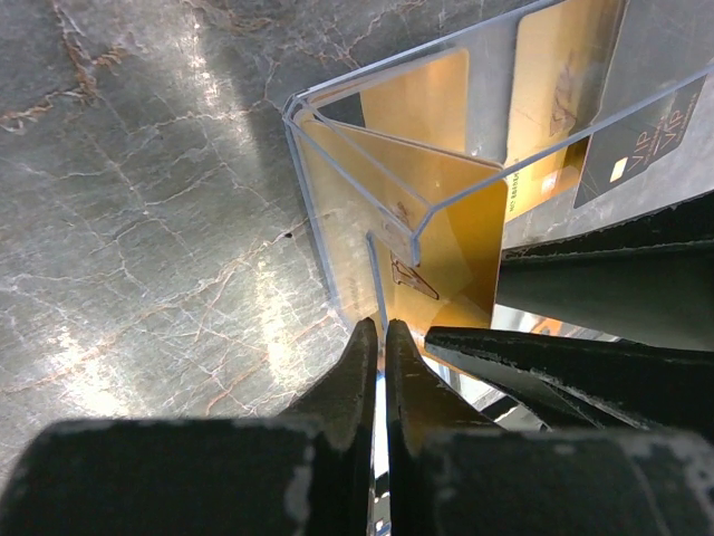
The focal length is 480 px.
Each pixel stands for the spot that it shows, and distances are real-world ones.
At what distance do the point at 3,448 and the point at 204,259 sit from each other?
0.267ft

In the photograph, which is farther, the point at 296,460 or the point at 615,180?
the point at 615,180

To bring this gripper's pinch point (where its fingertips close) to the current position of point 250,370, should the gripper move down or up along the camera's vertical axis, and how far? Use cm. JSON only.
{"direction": "down", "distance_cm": 2.0}

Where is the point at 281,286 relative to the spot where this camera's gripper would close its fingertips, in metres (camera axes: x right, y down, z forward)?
(-0.034, -0.013, 0.020)

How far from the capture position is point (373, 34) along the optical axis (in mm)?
131

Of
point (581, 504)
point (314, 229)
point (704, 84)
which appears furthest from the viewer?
point (704, 84)

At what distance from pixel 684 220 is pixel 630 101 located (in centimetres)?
15.1

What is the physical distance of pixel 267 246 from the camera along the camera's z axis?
15.6cm

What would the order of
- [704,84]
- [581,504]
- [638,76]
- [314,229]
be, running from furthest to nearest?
[704,84], [638,76], [314,229], [581,504]

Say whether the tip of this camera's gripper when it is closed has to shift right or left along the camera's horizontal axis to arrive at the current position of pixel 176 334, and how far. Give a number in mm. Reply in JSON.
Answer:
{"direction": "left", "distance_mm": 65}

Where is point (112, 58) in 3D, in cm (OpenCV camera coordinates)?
(-5.1, -4.4, 10.4)

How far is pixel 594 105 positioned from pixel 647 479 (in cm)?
21.0

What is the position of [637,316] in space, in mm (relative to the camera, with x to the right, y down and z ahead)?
(69, 12, 114)

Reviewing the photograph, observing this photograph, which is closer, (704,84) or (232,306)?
(232,306)

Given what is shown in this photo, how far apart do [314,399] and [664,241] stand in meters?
0.076

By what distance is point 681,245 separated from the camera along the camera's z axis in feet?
0.296

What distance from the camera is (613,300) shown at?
113 mm

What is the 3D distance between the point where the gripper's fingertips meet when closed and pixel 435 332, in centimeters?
2.8

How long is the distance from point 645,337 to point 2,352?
16.8 cm

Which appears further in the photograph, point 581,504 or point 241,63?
point 241,63

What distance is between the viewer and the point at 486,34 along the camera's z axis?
15.0cm

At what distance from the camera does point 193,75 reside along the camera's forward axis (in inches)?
4.49

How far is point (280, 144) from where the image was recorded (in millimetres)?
136

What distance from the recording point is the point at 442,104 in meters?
0.157

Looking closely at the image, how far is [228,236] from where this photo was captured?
0.146 meters

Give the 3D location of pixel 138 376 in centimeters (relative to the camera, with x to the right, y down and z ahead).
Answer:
(-7.0, 3.5, 15.9)
